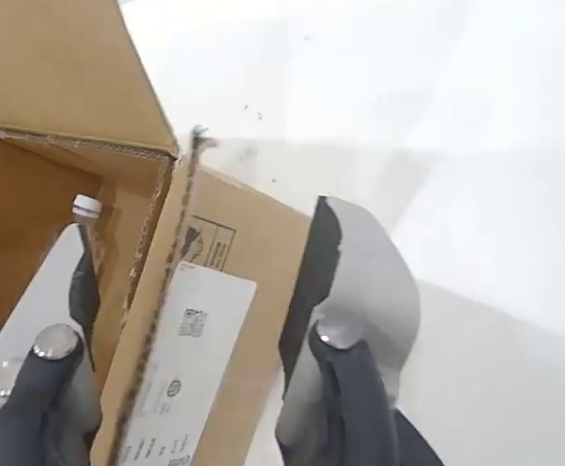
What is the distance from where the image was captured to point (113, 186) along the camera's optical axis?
0.48m

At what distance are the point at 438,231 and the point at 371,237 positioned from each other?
0.21 meters

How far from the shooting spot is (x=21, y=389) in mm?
70

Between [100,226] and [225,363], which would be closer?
[225,363]

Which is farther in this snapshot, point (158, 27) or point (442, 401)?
point (158, 27)

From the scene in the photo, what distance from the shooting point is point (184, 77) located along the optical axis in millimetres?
459

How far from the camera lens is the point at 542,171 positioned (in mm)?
273

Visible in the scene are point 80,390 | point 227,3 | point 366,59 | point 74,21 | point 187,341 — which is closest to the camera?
point 80,390

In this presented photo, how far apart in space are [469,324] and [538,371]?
0.04 metres

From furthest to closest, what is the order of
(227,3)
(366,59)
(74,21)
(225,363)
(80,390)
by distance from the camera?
(227,3) → (366,59) → (225,363) → (74,21) → (80,390)

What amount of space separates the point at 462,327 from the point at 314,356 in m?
0.22

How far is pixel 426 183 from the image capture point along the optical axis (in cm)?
30.6

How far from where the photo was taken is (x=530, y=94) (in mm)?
282

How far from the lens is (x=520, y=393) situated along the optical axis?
0.26 meters

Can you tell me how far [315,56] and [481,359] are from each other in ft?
0.84

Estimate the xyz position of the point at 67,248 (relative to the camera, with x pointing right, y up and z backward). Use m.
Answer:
(-0.056, -0.004, -0.106)

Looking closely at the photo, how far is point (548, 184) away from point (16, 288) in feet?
1.56

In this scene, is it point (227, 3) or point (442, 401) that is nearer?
point (442, 401)

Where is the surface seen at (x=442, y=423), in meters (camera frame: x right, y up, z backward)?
(0.092, -0.112, -0.274)

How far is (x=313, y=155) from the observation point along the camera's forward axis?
1.169 ft

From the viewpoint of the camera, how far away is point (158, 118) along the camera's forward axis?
0.639 ft

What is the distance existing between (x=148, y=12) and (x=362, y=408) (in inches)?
22.50

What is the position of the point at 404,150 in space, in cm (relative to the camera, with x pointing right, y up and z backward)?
(8.1, 5.6, -31.8)
